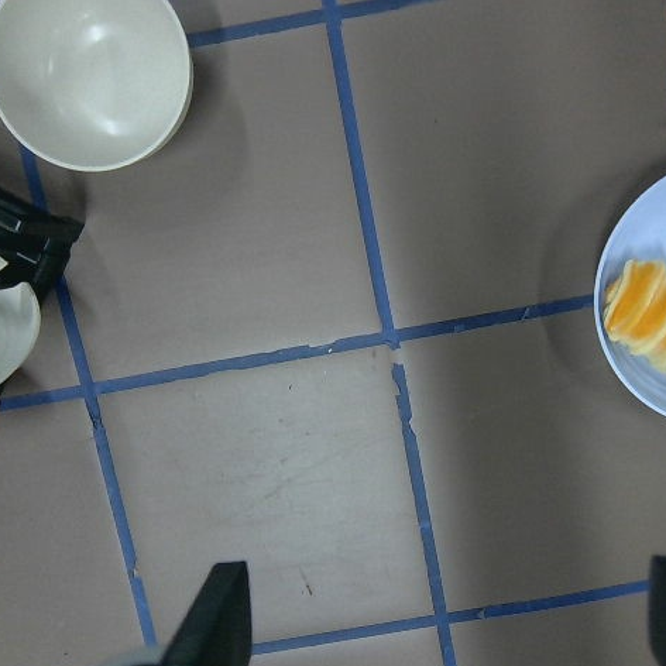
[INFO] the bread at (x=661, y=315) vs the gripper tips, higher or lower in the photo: Higher
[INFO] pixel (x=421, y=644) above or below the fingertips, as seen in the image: Below
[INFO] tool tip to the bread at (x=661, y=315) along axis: 12in
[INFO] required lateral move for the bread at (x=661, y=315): Right
